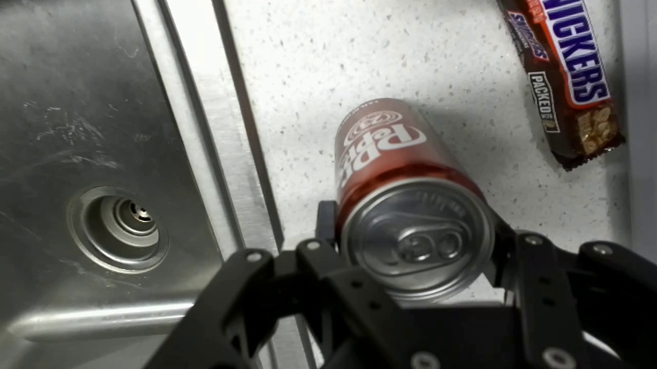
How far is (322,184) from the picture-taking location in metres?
0.25

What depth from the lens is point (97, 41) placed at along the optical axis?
34.2 cm

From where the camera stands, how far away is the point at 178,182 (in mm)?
402

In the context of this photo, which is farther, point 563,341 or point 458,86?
point 458,86

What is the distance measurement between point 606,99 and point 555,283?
0.15 meters

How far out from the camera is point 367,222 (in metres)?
0.14

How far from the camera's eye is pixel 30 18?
337 millimetres

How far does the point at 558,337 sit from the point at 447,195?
6.2 centimetres

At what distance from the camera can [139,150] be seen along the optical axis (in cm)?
38.7

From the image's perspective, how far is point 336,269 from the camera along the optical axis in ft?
0.35

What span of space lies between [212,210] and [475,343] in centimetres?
21.5

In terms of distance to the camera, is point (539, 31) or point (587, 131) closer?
point (539, 31)

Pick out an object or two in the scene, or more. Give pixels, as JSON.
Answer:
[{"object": "ring-pull", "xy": [432, 244]}]

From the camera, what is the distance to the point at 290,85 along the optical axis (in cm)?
22.2

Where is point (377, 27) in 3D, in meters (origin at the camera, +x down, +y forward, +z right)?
(-0.084, 0.206, 0.025)

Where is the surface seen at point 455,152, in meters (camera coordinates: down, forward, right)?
(-0.017, 0.234, 0.077)

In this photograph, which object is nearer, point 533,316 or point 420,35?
point 533,316

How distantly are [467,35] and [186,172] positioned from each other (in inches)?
11.99
